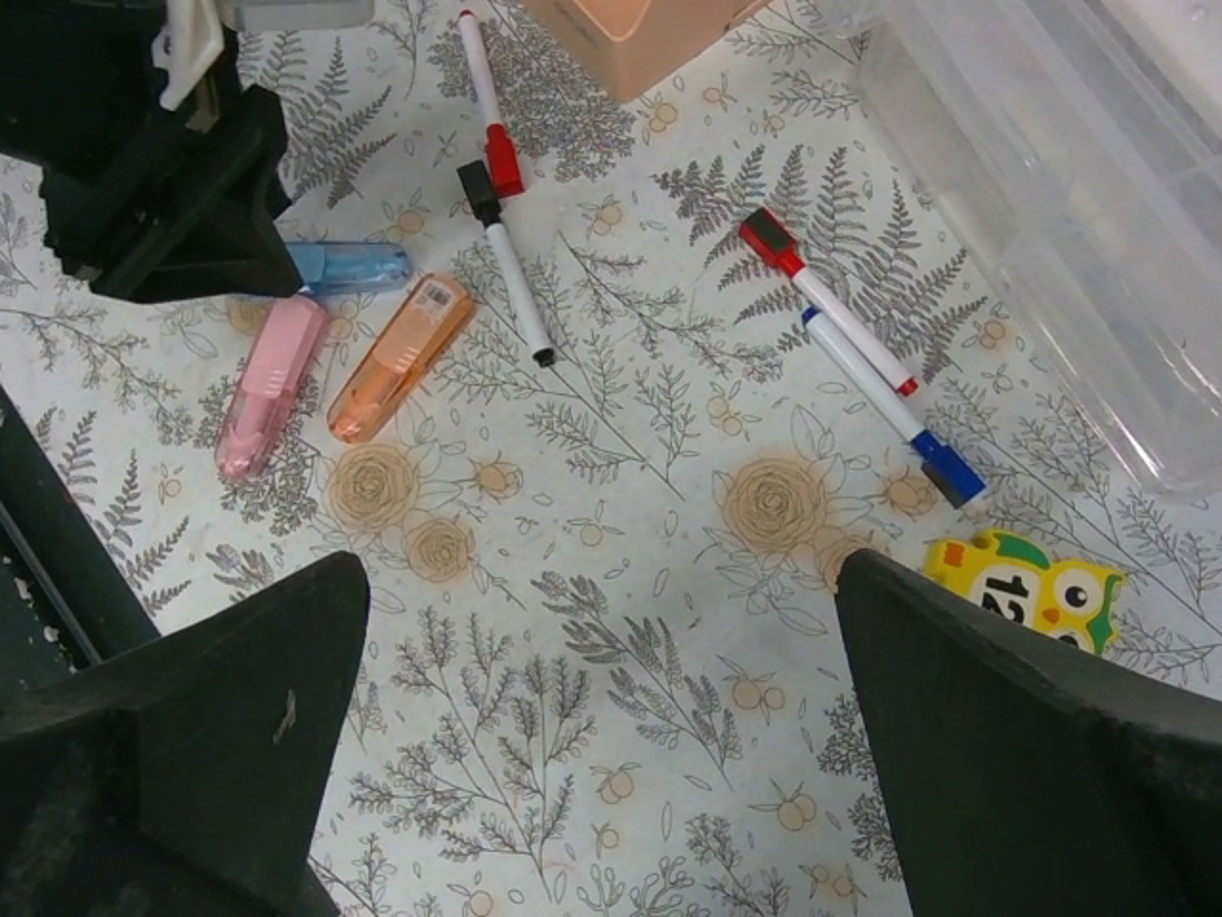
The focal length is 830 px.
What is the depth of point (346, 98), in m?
0.410
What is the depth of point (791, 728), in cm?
32.3
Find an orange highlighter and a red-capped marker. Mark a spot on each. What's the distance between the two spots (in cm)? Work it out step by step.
Orange highlighter: at (438, 310), depth ≈ 36.2 cm
Red-capped marker: at (762, 234), depth ≈ 36.2 cm
Offset in the image plane ≈ 14.6 cm
Depth offset = 36.2 - 36.2 = 0.0 cm
Straight-line distance = √(offset in the image plane² + depth offset²) = √(14.6² + 0.0²) = 14.6 cm
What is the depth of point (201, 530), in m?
0.359
